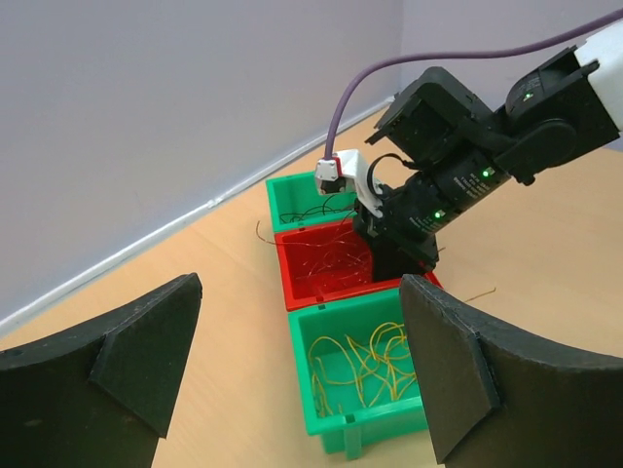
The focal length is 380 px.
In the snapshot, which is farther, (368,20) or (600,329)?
(368,20)

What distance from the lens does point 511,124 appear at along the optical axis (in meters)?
0.297

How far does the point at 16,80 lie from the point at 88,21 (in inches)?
4.15

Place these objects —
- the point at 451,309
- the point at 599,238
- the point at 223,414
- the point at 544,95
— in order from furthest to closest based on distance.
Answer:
the point at 599,238
the point at 223,414
the point at 544,95
the point at 451,309

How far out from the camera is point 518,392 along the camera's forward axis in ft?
0.217

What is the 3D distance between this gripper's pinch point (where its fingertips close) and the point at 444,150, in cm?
23.0

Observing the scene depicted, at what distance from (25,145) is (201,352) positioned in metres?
0.324

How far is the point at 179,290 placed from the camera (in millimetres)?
129

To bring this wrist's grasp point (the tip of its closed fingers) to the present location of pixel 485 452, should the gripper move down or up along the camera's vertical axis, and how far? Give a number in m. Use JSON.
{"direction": "down", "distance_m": 0.030}

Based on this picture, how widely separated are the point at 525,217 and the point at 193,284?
1.788 feet

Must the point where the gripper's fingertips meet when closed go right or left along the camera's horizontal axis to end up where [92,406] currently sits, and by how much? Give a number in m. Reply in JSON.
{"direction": "left", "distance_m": 0.041}

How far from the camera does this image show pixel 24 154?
0.455 meters

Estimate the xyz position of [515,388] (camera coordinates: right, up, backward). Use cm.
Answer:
(3.6, -2.6, -6.7)

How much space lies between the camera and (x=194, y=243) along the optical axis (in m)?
0.590

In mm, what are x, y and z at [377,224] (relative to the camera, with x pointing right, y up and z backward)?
(61, 14, -372)

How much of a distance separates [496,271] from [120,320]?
483 mm

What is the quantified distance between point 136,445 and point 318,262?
1.270 feet

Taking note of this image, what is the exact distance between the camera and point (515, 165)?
0.306 meters

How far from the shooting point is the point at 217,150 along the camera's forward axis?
649 mm

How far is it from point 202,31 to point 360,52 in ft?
1.227

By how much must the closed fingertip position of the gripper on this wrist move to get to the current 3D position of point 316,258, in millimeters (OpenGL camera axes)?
(9, -8, -328)

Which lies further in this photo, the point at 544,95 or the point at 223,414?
the point at 223,414

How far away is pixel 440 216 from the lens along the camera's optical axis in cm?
36.0

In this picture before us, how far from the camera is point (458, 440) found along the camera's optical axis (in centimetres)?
9.5

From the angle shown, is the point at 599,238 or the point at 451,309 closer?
the point at 451,309

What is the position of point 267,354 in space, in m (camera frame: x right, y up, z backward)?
(-0.053, -0.130, -0.432)

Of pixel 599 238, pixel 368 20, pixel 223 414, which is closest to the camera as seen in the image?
pixel 223 414
